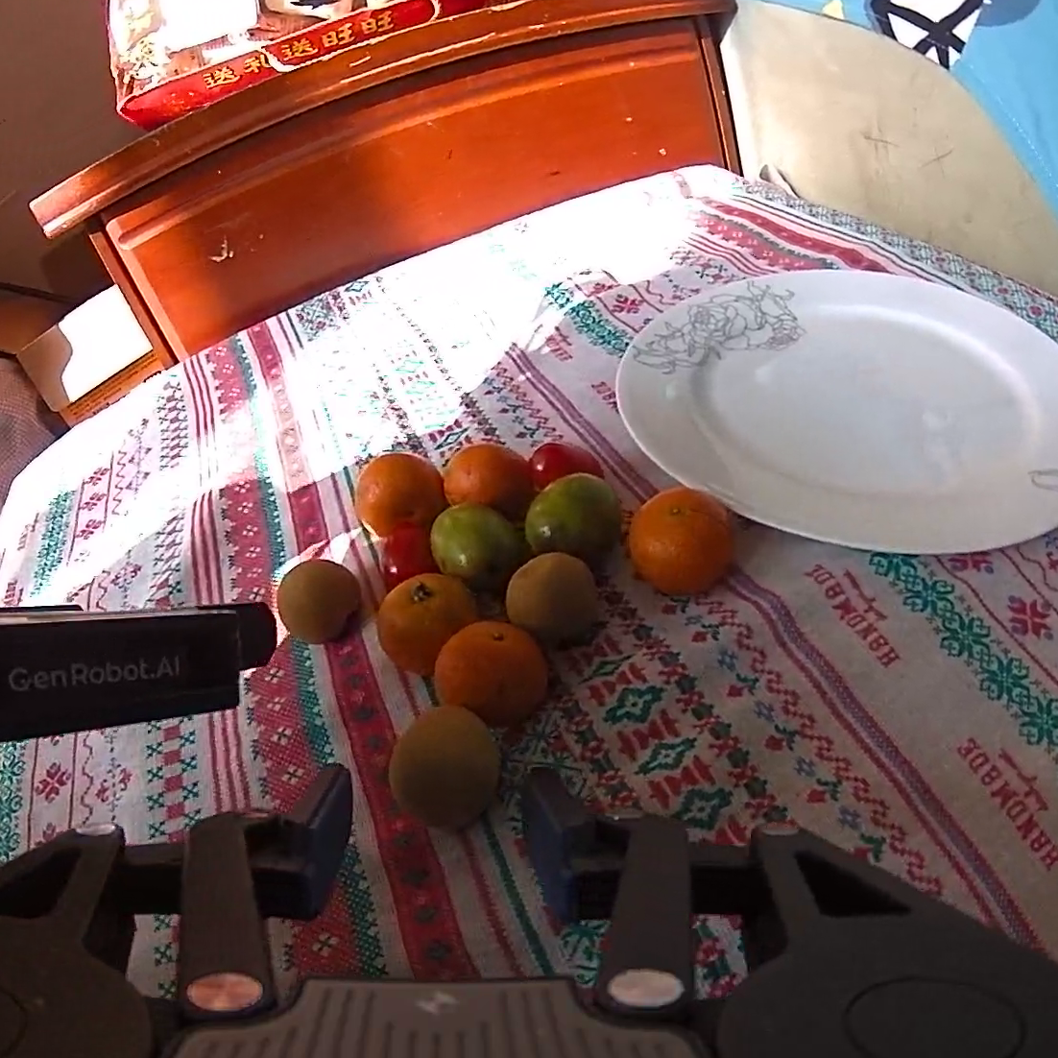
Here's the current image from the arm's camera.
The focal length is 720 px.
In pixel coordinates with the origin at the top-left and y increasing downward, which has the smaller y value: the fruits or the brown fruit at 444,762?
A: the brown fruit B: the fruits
B
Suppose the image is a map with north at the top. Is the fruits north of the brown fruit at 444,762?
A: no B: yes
B
